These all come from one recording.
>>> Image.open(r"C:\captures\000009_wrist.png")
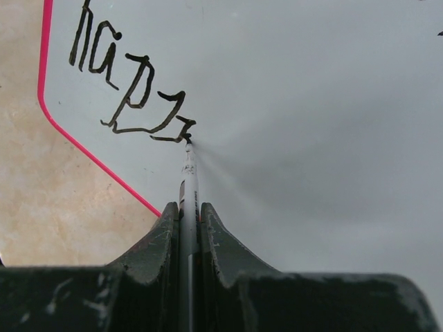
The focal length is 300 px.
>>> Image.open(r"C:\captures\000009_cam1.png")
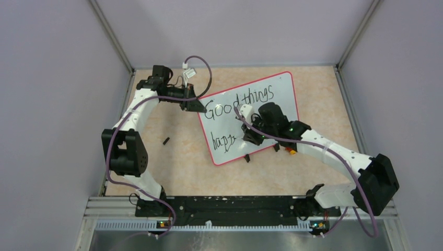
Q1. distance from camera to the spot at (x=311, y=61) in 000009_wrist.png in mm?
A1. approximately 138mm

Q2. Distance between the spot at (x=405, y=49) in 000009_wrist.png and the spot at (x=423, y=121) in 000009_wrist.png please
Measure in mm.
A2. approximately 32mm

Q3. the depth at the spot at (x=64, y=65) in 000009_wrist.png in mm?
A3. approximately 201mm

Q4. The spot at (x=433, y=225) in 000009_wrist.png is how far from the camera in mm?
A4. approximately 157mm

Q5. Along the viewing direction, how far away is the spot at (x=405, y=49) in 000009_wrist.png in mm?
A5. approximately 121mm

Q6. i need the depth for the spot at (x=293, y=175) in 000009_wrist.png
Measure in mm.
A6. approximately 174mm

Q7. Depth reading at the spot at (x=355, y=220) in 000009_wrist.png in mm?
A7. approximately 173mm

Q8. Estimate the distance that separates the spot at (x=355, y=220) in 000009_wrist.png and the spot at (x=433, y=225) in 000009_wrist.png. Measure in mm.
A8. approximately 35mm

